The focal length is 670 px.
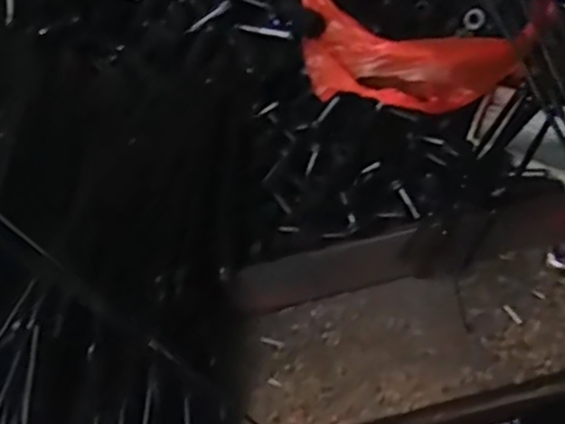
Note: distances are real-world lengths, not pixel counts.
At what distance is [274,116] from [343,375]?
23.3cm

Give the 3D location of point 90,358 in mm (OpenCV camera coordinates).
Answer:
(-122, 93, 442)

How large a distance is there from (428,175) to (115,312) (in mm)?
284

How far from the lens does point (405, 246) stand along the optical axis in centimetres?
54.3

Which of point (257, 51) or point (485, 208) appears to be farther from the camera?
point (257, 51)

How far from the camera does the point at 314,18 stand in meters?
0.620

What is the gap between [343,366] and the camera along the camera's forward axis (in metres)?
0.500

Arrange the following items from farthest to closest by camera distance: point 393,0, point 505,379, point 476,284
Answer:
point 393,0
point 476,284
point 505,379

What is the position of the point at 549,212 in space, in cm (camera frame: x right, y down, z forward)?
(23.2, 0.1, 56.9)

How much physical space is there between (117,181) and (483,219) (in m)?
0.297

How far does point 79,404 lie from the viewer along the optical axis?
0.435 m

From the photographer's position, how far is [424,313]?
0.514 meters

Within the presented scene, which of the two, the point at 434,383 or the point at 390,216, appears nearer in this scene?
the point at 434,383

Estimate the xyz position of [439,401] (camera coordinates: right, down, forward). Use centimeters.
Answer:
(11.2, 13.4, 47.8)

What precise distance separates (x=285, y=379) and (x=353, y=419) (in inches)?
2.26

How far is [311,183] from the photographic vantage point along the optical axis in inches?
22.61

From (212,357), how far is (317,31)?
12.39 inches

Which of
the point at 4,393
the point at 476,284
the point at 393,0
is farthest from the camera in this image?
the point at 393,0

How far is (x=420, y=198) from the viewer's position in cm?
56.9

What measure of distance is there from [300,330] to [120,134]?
0.701 feet

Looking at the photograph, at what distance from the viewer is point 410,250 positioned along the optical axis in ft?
1.782

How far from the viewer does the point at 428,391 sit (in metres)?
0.484

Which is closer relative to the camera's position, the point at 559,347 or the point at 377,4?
the point at 559,347
